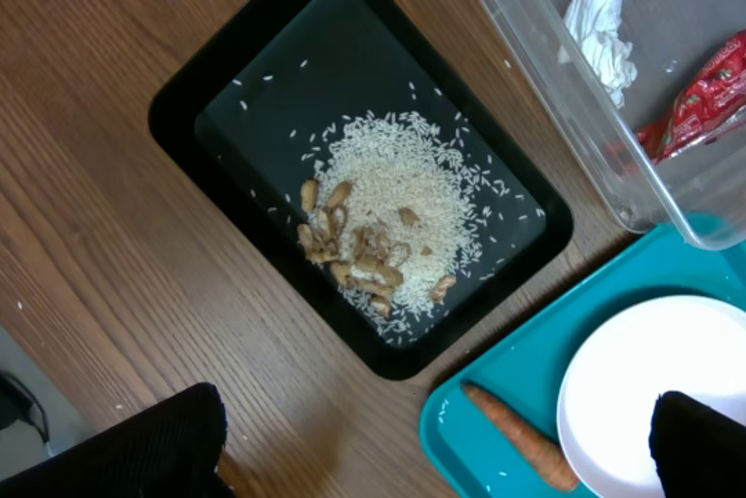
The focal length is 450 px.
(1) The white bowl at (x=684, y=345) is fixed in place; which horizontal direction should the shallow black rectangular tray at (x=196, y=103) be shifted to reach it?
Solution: right
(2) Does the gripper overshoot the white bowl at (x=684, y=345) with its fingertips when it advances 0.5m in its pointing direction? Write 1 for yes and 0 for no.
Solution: 1
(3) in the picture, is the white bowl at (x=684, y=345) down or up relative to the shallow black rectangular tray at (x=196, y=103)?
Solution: down
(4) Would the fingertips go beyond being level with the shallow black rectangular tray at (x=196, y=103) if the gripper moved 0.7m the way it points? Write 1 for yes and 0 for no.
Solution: 1
